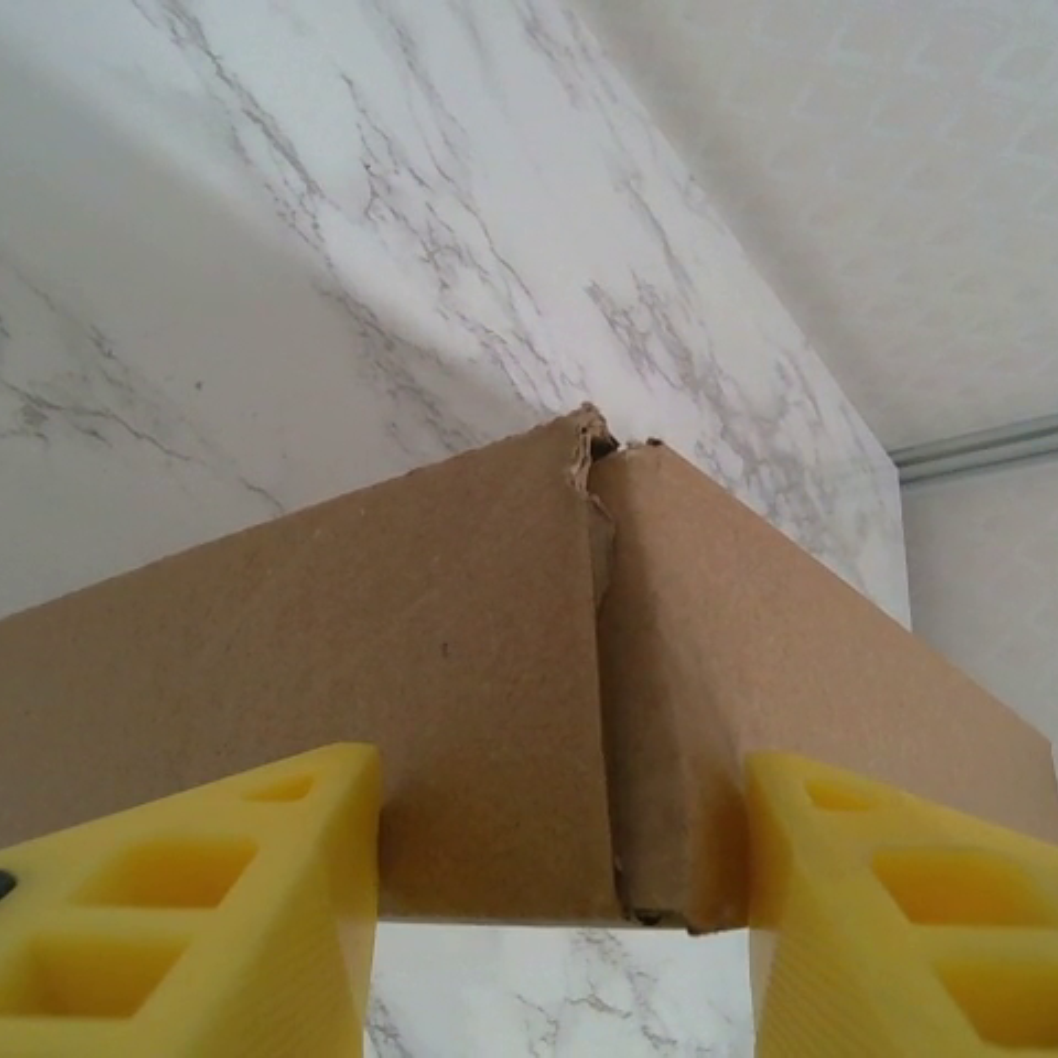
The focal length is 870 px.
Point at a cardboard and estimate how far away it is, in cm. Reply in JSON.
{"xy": [563, 732], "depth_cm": 8.6}
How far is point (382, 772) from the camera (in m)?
0.098
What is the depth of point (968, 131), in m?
0.550
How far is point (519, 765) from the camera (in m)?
0.088
